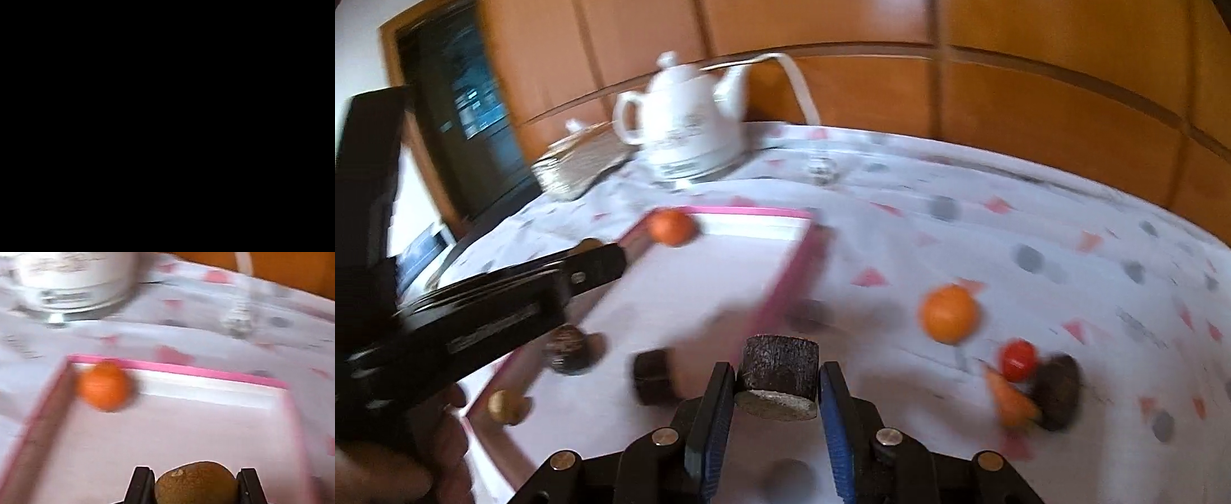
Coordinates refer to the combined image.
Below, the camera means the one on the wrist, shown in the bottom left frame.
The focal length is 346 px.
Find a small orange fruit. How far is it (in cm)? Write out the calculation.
Pixel: (106, 384)
Edges: (87, 368), (126, 406)
Span in pixels = sqrt((126 - 87)^2 + (406 - 368)^2) = 54 px
Actual span ≈ 4.3 cm
Distance from the camera = focal length * actual span / span in pixels = 346 * 4.3 / 54 = 27.6 cm
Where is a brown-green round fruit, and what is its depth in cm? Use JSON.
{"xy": [194, 495], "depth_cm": 10.5}
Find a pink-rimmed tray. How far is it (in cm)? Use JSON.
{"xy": [179, 377], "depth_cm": 28.6}
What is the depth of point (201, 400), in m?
0.292
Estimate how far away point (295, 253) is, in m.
0.449
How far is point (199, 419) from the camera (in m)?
0.274
